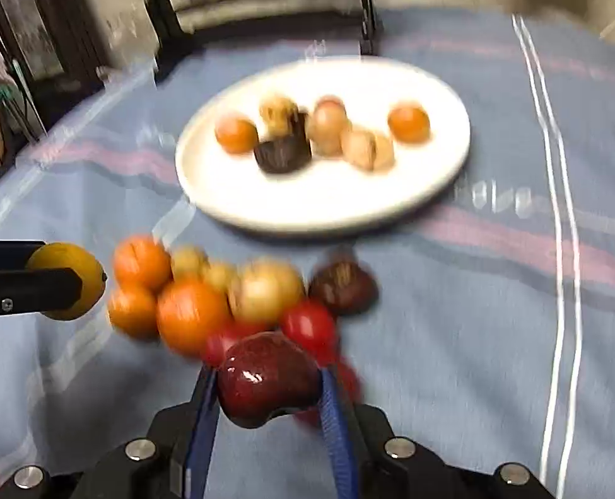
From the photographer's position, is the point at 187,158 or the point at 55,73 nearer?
the point at 187,158

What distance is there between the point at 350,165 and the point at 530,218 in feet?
0.49

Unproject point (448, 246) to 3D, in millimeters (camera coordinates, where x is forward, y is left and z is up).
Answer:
(248, -94, 3)

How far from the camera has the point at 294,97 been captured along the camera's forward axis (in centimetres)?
39.6

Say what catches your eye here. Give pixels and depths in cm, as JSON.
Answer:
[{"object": "dark red apple", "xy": [268, 380], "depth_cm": 10.4}]

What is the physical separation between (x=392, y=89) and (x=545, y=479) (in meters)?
0.36

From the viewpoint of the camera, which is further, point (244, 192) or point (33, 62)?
point (33, 62)

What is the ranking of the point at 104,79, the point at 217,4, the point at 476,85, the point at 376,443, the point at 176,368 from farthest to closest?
the point at 104,79 → the point at 217,4 → the point at 476,85 → the point at 176,368 → the point at 376,443

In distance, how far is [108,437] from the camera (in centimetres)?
19.3

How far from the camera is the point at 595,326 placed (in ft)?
0.61

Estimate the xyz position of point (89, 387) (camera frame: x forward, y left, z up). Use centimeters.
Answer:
(21.8, 14.5, -9.2)

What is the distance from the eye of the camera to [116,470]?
59mm

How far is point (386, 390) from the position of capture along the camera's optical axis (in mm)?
194

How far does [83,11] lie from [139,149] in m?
1.44

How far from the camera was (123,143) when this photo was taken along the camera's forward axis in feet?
1.41

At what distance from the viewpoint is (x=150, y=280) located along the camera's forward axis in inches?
9.98

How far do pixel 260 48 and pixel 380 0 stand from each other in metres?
0.68

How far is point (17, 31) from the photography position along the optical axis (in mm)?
1226
